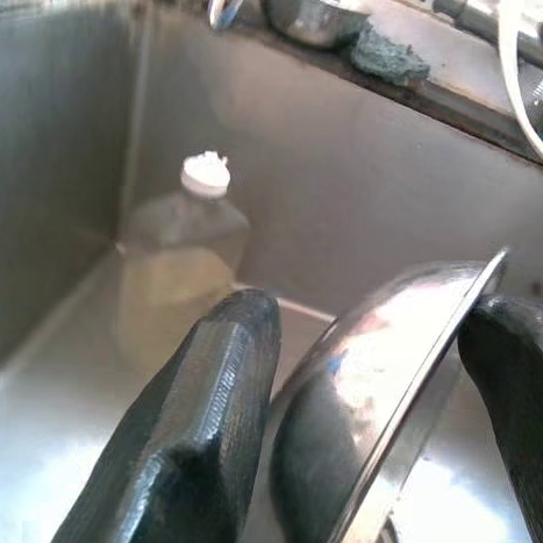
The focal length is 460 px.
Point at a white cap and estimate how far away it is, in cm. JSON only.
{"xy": [205, 174], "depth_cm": 28.3}
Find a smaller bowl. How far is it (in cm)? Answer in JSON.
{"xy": [323, 23], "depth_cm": 32.5}
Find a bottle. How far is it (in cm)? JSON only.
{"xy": [184, 238], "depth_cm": 29.8}
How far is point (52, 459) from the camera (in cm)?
28.3
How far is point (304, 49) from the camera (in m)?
0.331
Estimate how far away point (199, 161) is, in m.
0.289
